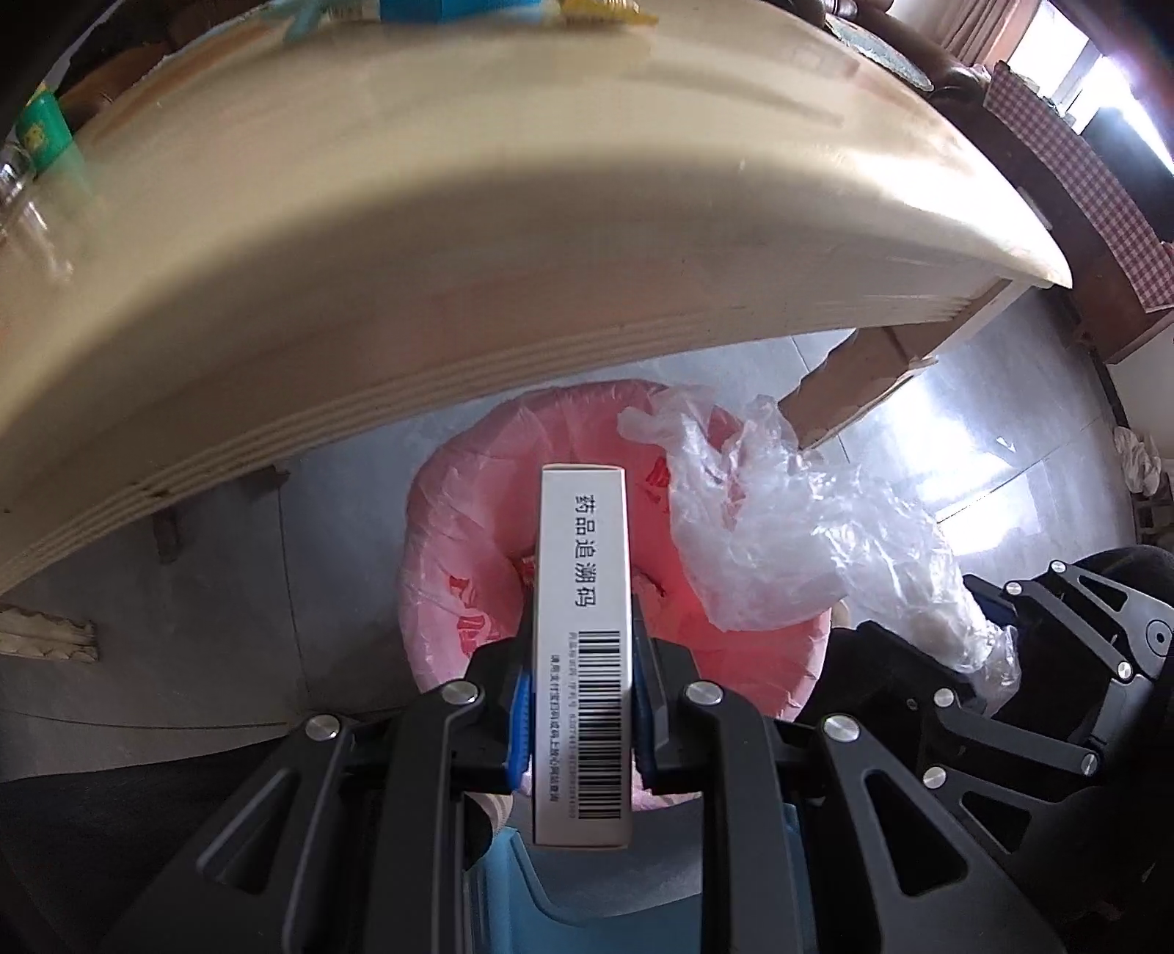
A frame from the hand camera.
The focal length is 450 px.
Is the breadth of the white medicine box smaller than 49 mm? Answer yes or no.
Answer:
Yes.
Give me the direct distance from the white medicine box at pixel (582, 587) to the bin at pixel (456, 543).
Answer:
191 mm.
What distance separates the bin from the camera?
Answer:
266 mm.
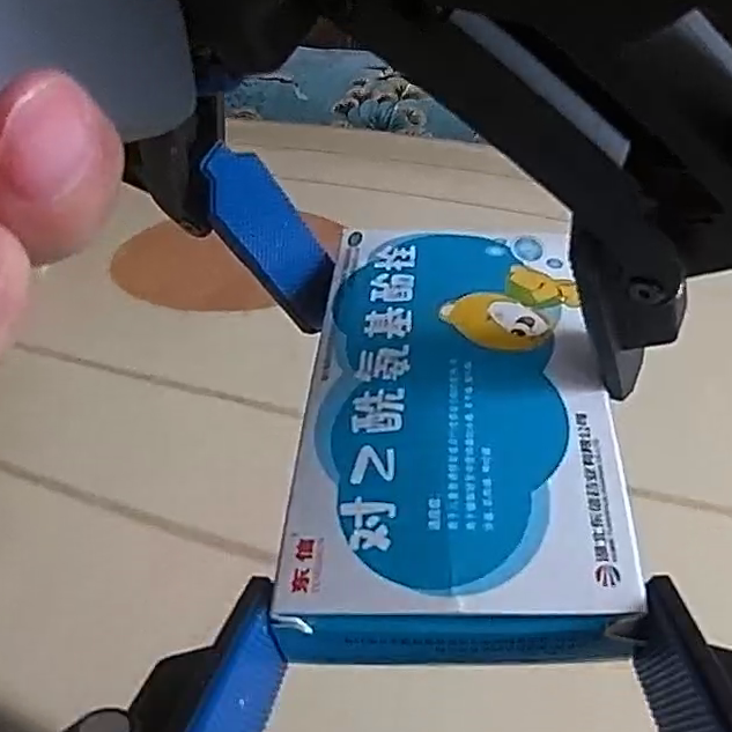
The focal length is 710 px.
Is the breadth of the box smaller than 80 mm? Answer yes or no.
Answer:
Yes.
What distance separates the box from the camera?
Answer:
128 mm.
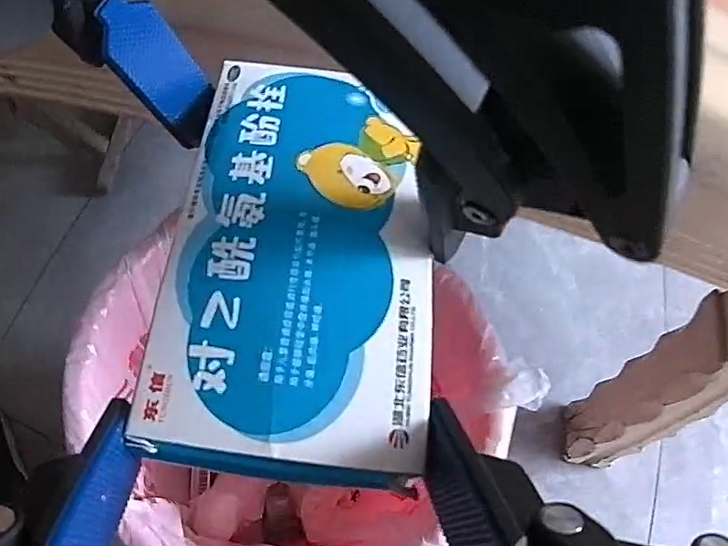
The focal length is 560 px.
What distance separates the box from the camera?
Answer:
120 mm.
